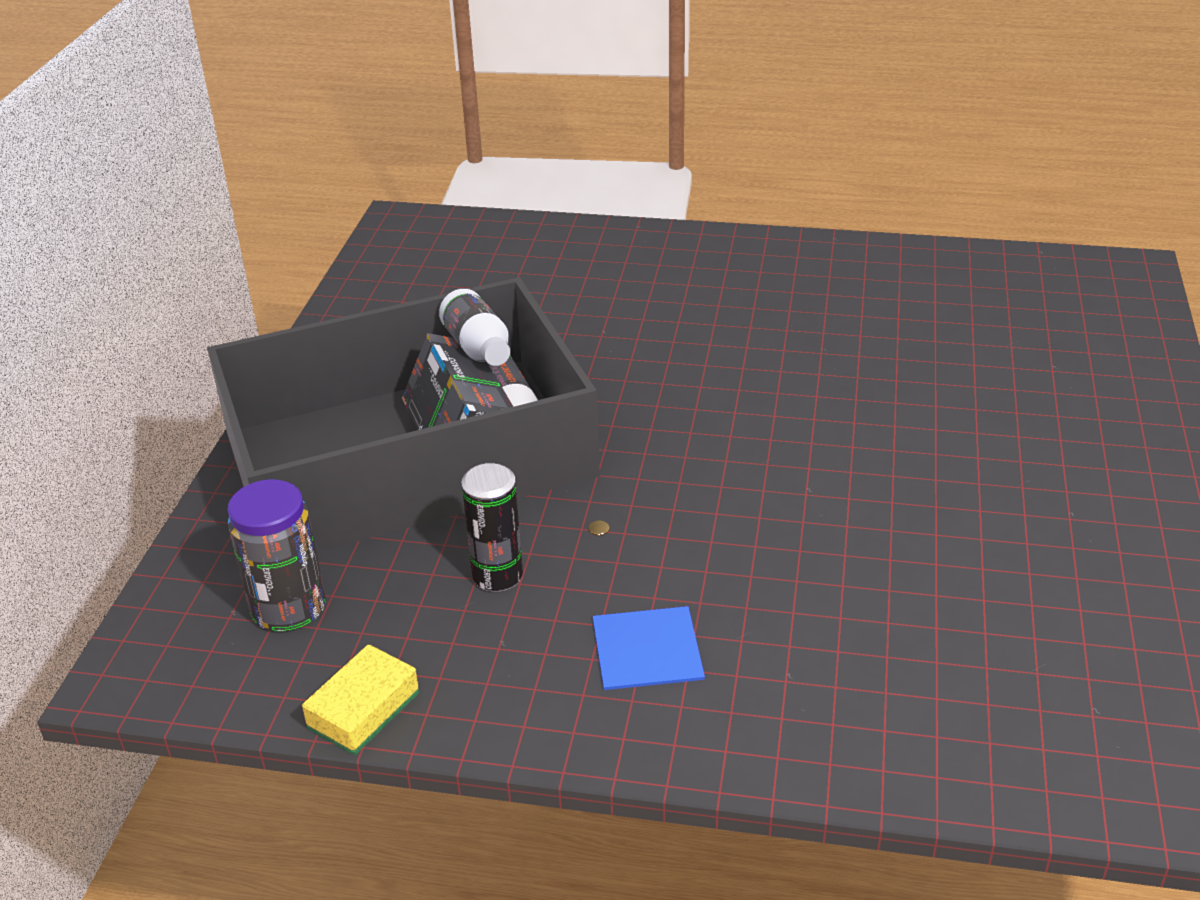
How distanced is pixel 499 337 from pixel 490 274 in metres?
0.392

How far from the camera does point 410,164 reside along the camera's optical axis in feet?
12.113

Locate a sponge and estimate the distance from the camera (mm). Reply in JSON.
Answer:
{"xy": [361, 699], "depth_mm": 1313}

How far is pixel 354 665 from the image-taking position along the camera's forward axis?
4.421 ft

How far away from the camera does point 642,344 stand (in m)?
1.827

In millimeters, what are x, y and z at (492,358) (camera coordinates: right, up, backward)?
(-121, 103, -1599)

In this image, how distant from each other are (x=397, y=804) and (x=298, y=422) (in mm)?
657

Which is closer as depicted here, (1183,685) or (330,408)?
(1183,685)

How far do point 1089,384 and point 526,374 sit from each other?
689 millimetres

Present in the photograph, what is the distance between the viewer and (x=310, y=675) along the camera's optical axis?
138.6cm

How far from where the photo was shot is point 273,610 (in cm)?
141.0

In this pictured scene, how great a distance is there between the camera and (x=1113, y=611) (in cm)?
142.3

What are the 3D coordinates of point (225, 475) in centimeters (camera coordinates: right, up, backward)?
(-43.2, -2.9, -163.8)

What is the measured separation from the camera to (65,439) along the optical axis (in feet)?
5.927

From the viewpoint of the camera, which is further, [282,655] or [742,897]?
[742,897]

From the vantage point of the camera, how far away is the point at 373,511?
5.003ft

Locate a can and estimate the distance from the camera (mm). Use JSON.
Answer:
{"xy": [492, 527], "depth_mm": 1413}

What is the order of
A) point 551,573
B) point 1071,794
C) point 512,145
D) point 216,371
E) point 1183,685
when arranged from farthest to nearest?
point 512,145 → point 216,371 → point 551,573 → point 1183,685 → point 1071,794

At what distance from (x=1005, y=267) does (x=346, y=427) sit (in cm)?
92.4
